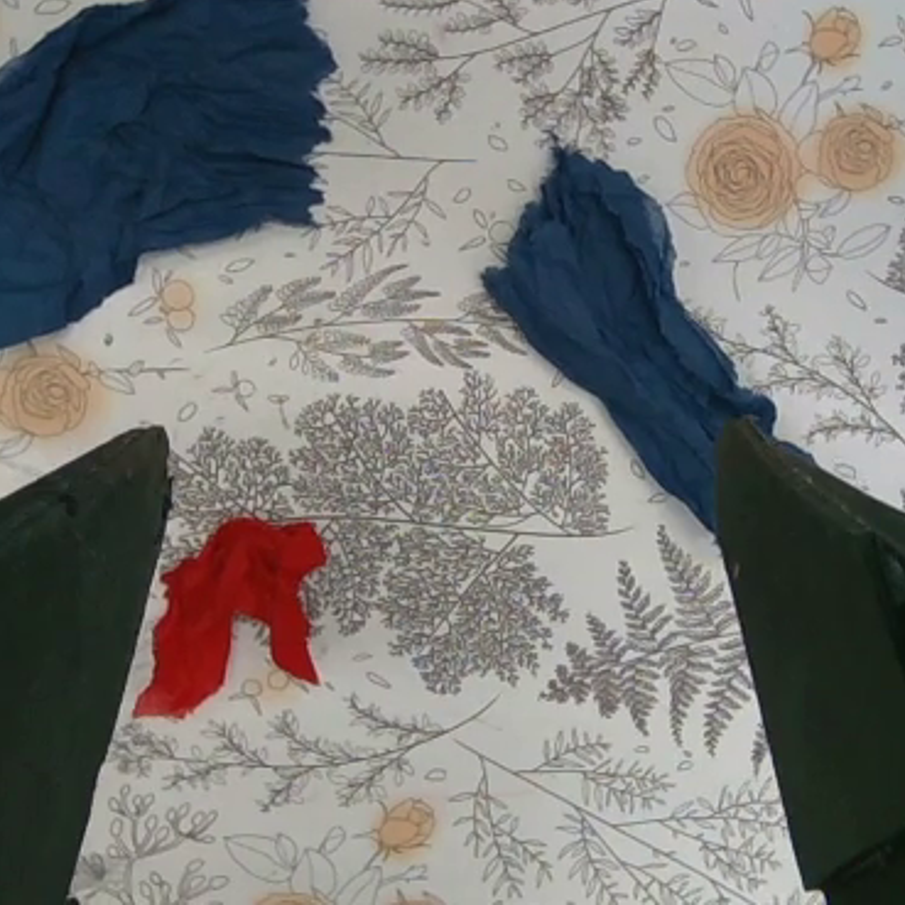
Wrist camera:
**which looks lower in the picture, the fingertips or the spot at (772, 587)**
The spot at (772, 587).

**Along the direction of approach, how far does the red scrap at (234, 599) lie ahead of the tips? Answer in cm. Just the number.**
4.8

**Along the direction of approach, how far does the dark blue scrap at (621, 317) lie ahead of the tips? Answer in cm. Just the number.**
11.9

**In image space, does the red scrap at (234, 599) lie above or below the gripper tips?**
Below.

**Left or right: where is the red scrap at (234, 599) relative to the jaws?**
left

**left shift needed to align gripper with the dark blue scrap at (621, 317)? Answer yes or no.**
No.

